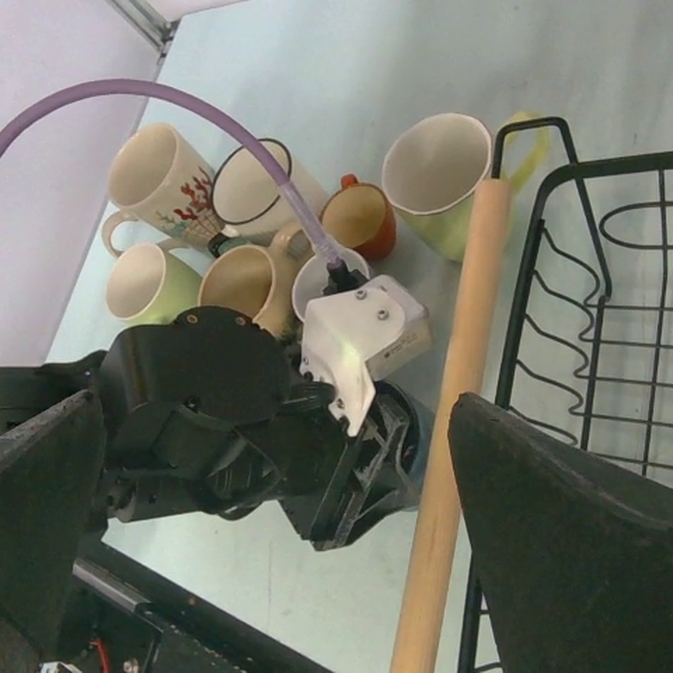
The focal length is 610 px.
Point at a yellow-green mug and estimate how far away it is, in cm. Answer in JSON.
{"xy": [439, 154], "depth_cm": 46.6}
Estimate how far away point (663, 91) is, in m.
0.473
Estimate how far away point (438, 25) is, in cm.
61.9
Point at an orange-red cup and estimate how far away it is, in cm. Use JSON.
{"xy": [356, 213], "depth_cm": 54.3}
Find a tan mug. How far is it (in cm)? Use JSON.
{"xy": [163, 178], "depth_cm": 60.3}
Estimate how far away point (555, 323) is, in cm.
46.1
